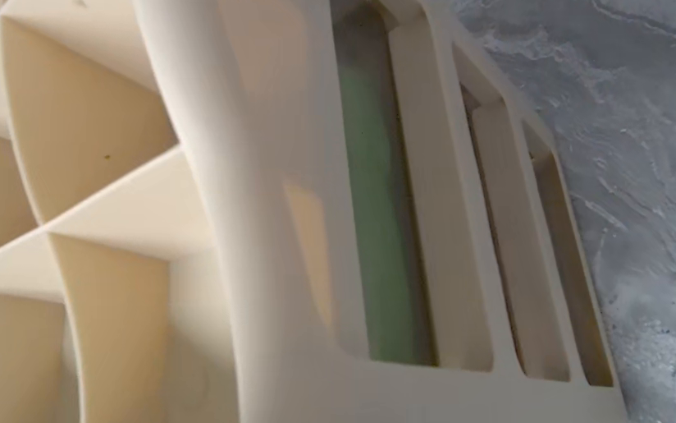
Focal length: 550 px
**Question:** Depth of point 563,22 from the viewer?
[A] 53.9 cm [B] 34.3 cm [C] 21.8 cm [D] 84.7 cm
**Answer:** B

**Question:** Roughly how far is point 92,2 from point 660,149 in the actual scene?
[A] 28.0 cm [B] 14.7 cm
**Answer:** A

**Question:** how far away is point 383,59 from the camera in this shot
[A] 28.5 cm [B] 16.5 cm
**Answer:** B

**Question:** Which is closer: point 613,124, point 92,2?
[A] point 92,2 [B] point 613,124
**Answer:** A

**Question:** How far is point 660,149 from where the picture was taken?
[A] 59.3 cm [B] 29.6 cm
**Answer:** B

**Question:** How far is point 557,172 from me, looking through this camera?
[A] 29.7 cm [B] 275.6 cm [C] 131.2 cm [D] 62.5 cm
**Answer:** A

